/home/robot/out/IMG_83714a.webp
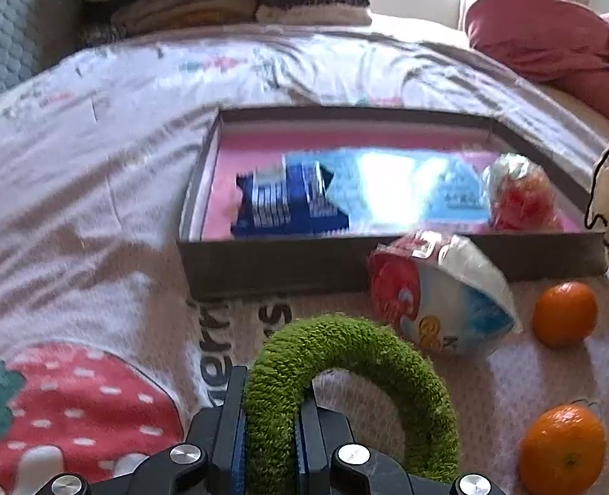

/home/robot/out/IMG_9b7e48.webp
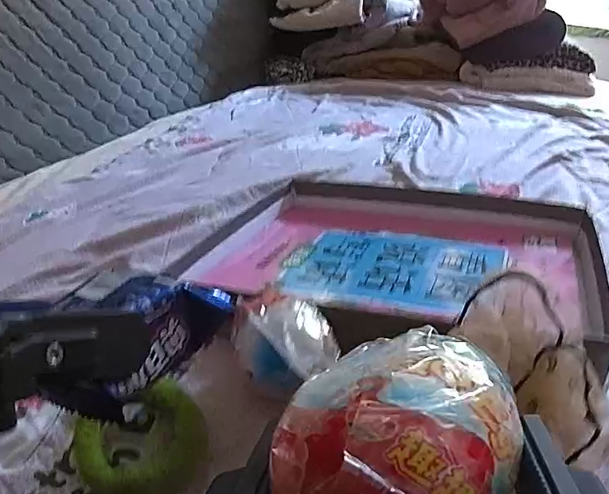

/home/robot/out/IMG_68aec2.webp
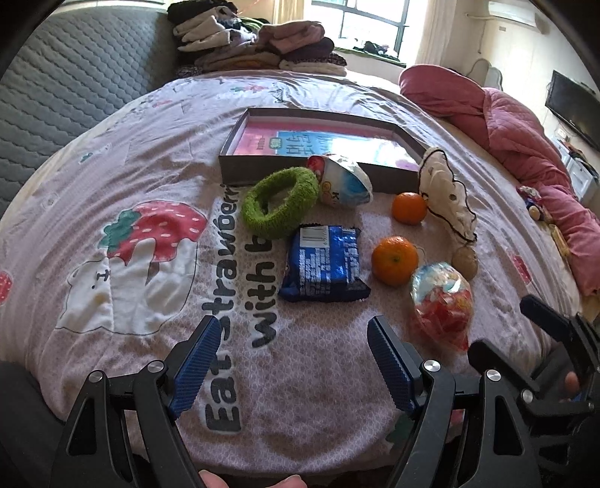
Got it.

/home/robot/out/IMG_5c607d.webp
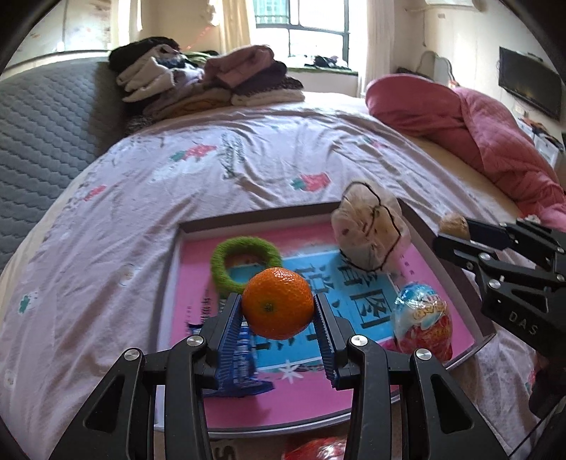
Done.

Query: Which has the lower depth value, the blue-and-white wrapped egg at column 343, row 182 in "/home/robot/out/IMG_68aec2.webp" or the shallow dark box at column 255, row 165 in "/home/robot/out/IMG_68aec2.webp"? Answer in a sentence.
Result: Of the two, the blue-and-white wrapped egg at column 343, row 182 in "/home/robot/out/IMG_68aec2.webp" and the shallow dark box at column 255, row 165 in "/home/robot/out/IMG_68aec2.webp", the one nearest the camera is the blue-and-white wrapped egg.
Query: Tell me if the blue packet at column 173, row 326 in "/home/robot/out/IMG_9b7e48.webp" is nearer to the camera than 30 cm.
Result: Yes
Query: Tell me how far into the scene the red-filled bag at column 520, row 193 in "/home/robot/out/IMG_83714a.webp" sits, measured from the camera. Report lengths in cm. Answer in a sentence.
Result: The red-filled bag at column 520, row 193 in "/home/robot/out/IMG_83714a.webp" sits 21.8 cm from the camera.
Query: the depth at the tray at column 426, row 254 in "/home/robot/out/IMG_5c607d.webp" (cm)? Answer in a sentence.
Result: Judging by eye, the tray at column 426, row 254 in "/home/robot/out/IMG_5c607d.webp" is 22.4 cm from the camera.
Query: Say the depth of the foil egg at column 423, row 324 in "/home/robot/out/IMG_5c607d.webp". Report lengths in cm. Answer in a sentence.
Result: The estimated depth of the foil egg at column 423, row 324 in "/home/robot/out/IMG_5c607d.webp" from the camera is 12.4 cm.
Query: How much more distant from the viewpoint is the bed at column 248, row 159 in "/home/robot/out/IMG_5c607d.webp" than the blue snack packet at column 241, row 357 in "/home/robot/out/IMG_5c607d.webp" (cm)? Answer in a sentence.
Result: The depth gap between the blue snack packet at column 241, row 357 in "/home/robot/out/IMG_5c607d.webp" and the farther bed at column 248, row 159 in "/home/robot/out/IMG_5c607d.webp" is 28.1 cm.
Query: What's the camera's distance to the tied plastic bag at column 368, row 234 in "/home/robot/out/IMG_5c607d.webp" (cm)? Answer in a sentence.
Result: The tied plastic bag at column 368, row 234 in "/home/robot/out/IMG_5c607d.webp" lies at roughly 21.2 cm from the camera.
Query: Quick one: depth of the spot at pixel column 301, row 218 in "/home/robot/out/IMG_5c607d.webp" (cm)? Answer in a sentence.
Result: The spot at pixel column 301, row 218 in "/home/robot/out/IMG_5c607d.webp" sits 27.1 cm from the camera.
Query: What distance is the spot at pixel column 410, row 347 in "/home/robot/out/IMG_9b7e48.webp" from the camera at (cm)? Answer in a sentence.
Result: Seen from the camera, the spot at pixel column 410, row 347 in "/home/robot/out/IMG_9b7e48.webp" lies at a depth of 10.6 cm.
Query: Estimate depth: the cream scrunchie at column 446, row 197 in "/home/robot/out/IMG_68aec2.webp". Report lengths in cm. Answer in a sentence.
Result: The distance from the camera to the cream scrunchie at column 446, row 197 in "/home/robot/out/IMG_68aec2.webp" is 18.1 cm.
